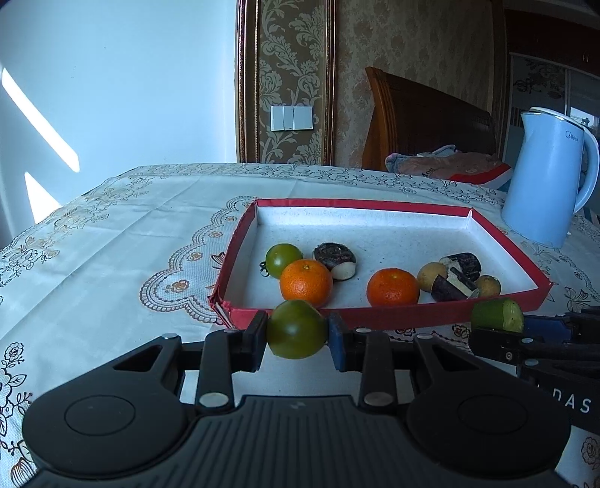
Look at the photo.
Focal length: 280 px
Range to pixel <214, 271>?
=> 27.3 centimeters.
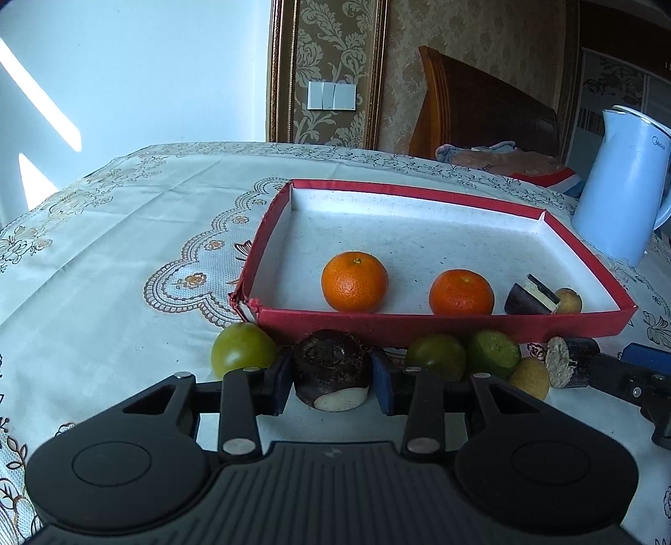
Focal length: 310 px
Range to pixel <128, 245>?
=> 25.6 centimeters.
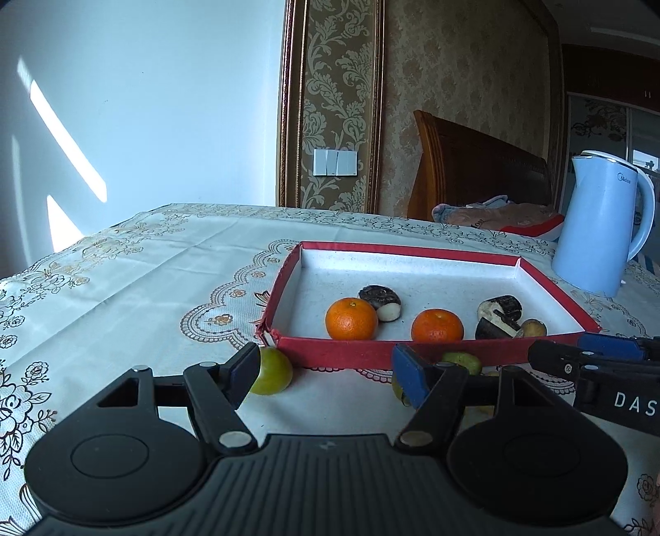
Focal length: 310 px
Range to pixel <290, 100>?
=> 83.9 centimeters.
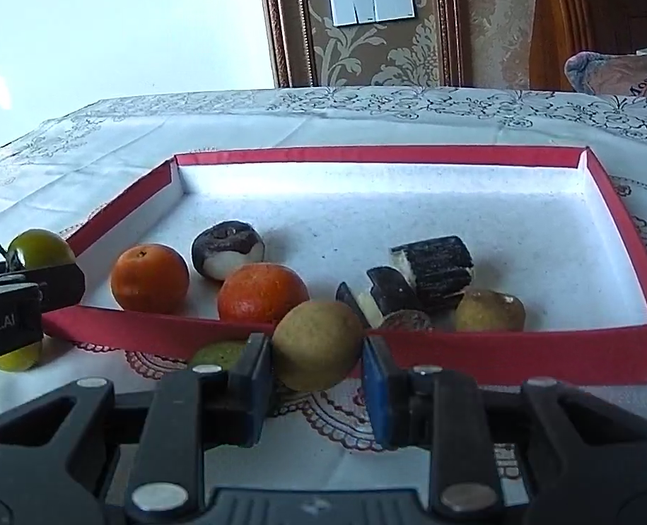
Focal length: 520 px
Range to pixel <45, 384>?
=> 23.9 centimeters.
